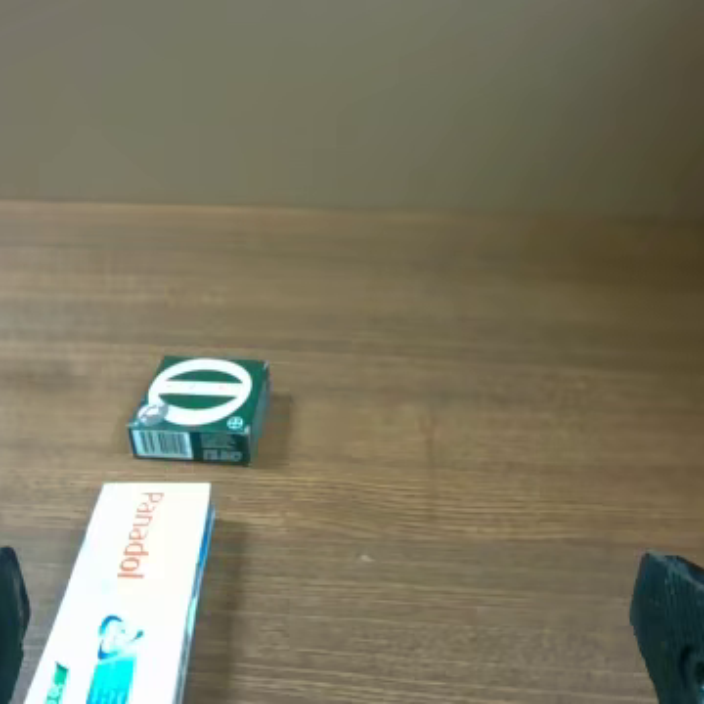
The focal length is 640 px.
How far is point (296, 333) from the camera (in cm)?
44.1
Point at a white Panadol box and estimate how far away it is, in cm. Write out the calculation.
Position in the image: (128, 595)
Edge pixels: (67, 585), (196, 606)
Size in pixels = sqrt((196 - 67)^2 + (606 - 585)^2) = 131 px
Real size ≈ 5.2 cm
Distance from the camera = focal length * real size / size in pixels = 640 * 5.2 / 131 = 25.4 cm
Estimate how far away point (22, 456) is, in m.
0.338
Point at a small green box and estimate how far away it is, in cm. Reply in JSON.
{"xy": [200, 409], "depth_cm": 33.5}
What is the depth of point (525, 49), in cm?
54.1
